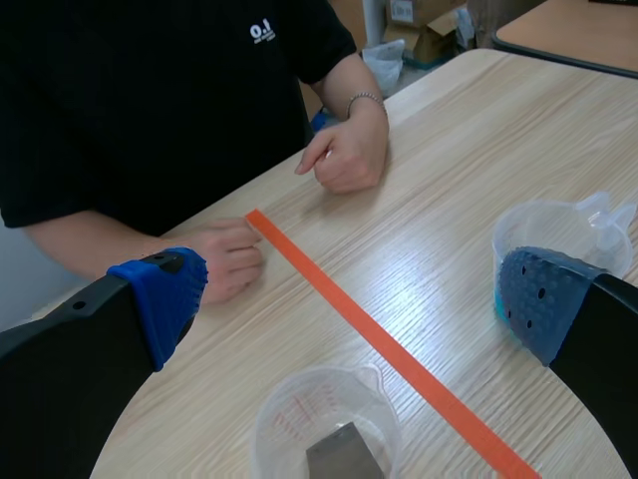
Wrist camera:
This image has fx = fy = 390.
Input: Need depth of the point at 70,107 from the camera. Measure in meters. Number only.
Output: 0.442
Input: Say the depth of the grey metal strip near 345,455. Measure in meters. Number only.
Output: 0.300
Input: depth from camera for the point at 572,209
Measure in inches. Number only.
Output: 12.4
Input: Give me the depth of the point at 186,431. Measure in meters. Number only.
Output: 0.348
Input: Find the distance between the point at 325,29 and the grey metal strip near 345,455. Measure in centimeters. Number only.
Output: 59.1
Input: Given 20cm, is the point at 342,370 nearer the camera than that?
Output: No.
